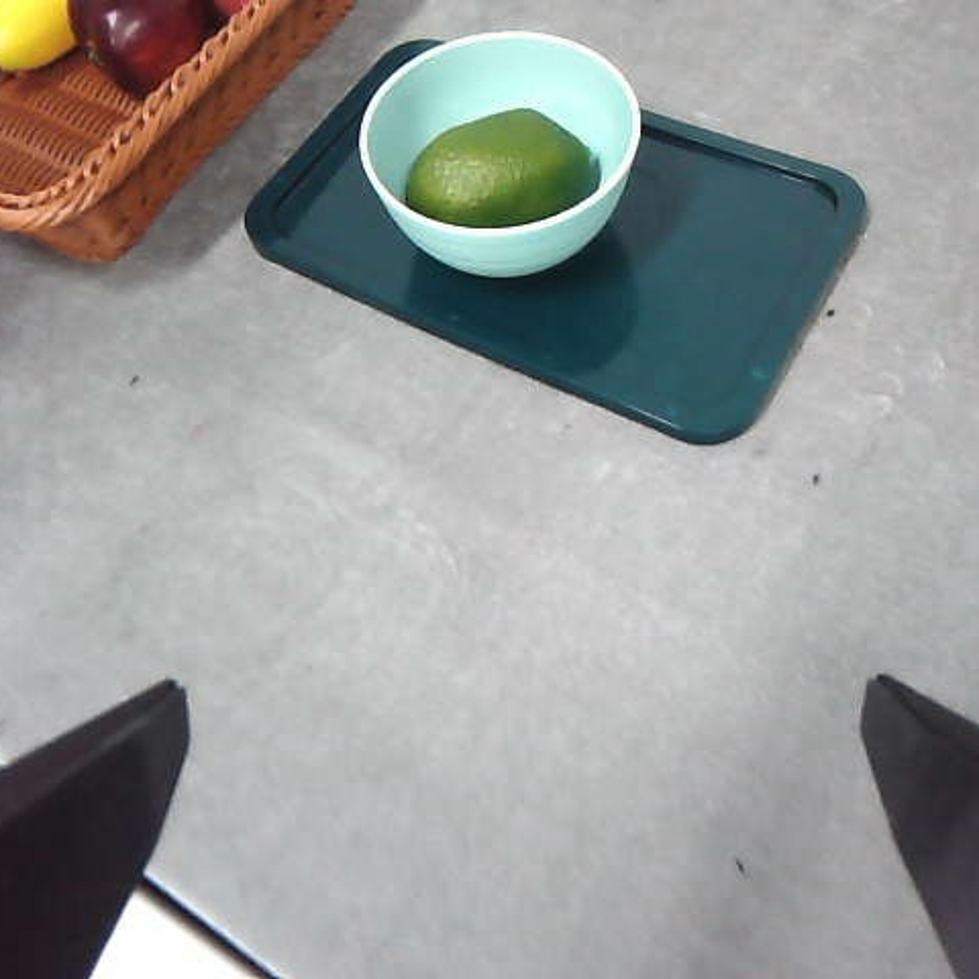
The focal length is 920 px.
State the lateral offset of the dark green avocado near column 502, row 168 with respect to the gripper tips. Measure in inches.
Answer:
0.4 inches left
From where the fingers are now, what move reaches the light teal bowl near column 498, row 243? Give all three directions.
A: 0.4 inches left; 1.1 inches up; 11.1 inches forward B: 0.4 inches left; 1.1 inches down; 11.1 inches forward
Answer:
A
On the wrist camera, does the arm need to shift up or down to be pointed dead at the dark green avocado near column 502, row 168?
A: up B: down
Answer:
A
